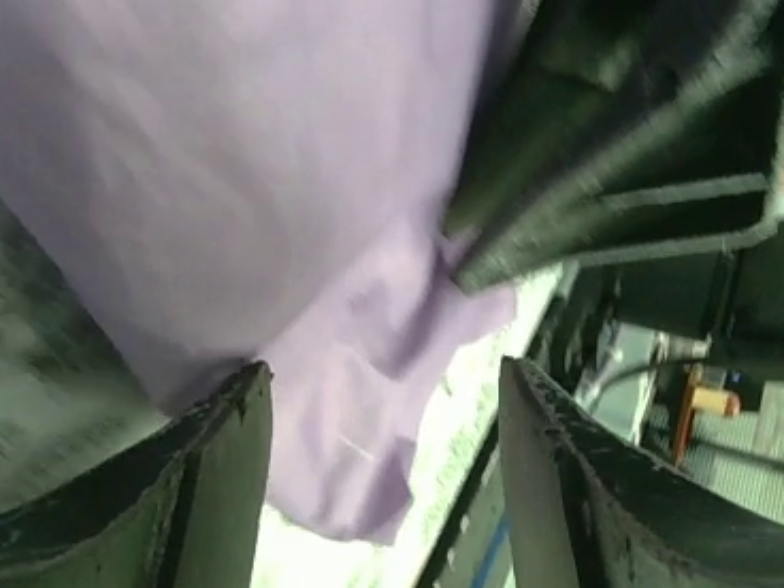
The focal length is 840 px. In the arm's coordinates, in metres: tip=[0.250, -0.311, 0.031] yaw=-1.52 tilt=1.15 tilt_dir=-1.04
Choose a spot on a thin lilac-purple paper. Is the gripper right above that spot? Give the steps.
Thin lilac-purple paper: at (199, 3)
Where the gripper would land: (258, 351)
Gap right in the picture: about -0.011 m
Gap up in the picture: about 0.065 m
Picture right, in the arm's axes = (cos(yaw), sin(yaw)) = (cos(-1.52), sin(-1.52)) = (0.051, -0.999)
Picture up, in the arm's axes = (-sin(yaw), cos(yaw)) = (0.999, 0.051)
Move = gap right * picture right + gap up * picture up = -0.011 * (0.051, -0.999) + 0.065 * (0.999, 0.051) = (0.064, 0.014) m
Goal = tip + move = (0.250, -0.311) + (0.064, 0.014) = (0.314, -0.297) m
Length of the move = sqrt(0.064^2 + 0.014^2) = 0.066 m
Lined up (within 0.02 m)? 0.066 >= 0.02, so no
